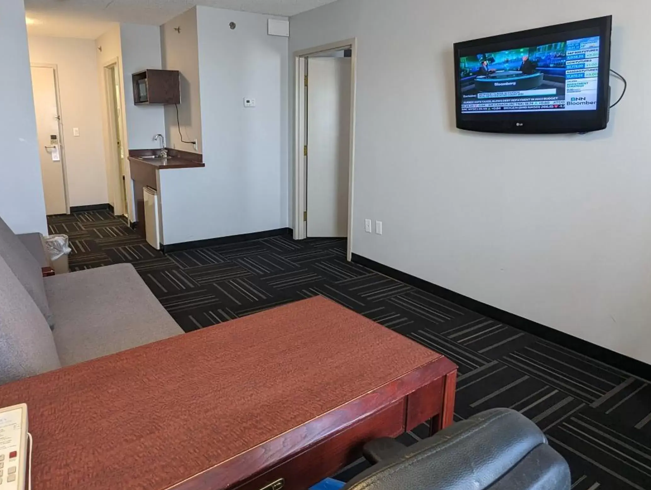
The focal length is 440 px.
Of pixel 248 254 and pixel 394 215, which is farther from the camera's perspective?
pixel 248 254

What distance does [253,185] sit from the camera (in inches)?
188

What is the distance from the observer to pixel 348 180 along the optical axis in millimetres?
4617

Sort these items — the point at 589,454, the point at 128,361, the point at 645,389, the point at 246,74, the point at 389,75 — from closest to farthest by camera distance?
the point at 128,361, the point at 589,454, the point at 645,389, the point at 389,75, the point at 246,74

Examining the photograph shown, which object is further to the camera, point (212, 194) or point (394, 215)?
point (212, 194)

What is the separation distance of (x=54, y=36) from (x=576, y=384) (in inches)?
256

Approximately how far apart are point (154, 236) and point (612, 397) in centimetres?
396

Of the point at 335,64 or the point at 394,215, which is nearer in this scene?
the point at 394,215

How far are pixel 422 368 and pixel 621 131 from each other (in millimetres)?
1989

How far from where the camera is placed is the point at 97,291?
223cm

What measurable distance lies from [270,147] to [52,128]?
324 cm

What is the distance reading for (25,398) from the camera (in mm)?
949

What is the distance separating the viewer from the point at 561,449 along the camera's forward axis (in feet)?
6.69

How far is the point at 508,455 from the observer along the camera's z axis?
0.65 m

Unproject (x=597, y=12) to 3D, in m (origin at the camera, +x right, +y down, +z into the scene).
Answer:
(1.42, -1.23, 2.35)

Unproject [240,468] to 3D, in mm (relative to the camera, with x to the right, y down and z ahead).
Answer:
(-157, 397, 823)

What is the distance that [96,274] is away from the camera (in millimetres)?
2474

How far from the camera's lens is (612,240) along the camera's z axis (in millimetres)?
2541

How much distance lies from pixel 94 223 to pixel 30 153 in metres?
2.33

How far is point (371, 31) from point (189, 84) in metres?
2.01

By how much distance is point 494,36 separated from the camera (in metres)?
2.71

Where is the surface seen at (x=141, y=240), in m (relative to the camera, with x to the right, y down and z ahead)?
(-2.12, -0.06, 4.88)

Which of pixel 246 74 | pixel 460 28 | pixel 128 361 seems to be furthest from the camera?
pixel 246 74
